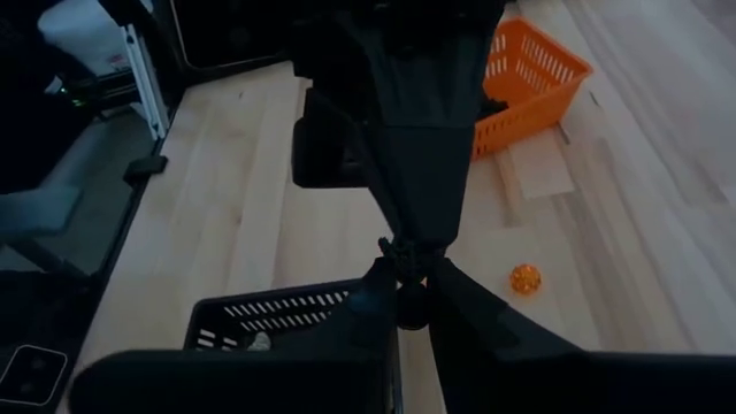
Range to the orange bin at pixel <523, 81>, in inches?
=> 15.5 inches
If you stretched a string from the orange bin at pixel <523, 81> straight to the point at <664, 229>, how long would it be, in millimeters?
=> 199 millimeters
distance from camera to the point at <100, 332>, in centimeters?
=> 35.8 centimeters
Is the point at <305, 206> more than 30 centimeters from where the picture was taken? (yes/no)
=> yes
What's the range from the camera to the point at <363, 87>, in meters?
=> 0.113 meters
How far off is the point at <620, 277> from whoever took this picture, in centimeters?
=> 26.6 centimeters
